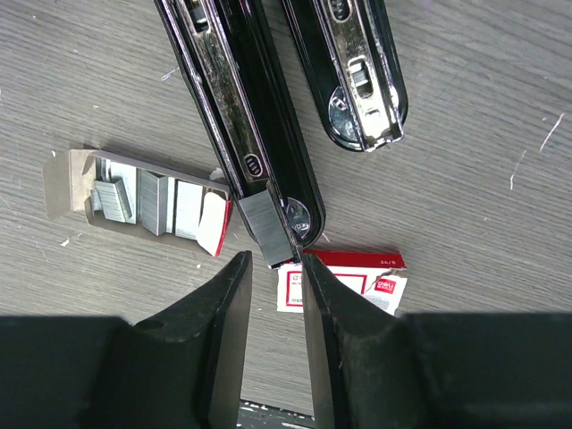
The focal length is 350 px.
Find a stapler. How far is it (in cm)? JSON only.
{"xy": [221, 39], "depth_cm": 11.6}
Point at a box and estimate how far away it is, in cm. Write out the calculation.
Location: (68, 172)
Endpoints: (44, 177), (229, 219)
Size in pixels = sqrt((229 - 44)**2 + (219 - 177)**2) = 190 px
Physical size ~ 8.5 cm
Depth = focal length * physical size / size in pixels = 350 * 8.5 / 190 = 15.7 cm
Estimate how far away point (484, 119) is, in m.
0.15
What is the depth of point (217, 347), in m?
0.07
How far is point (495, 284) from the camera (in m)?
0.20
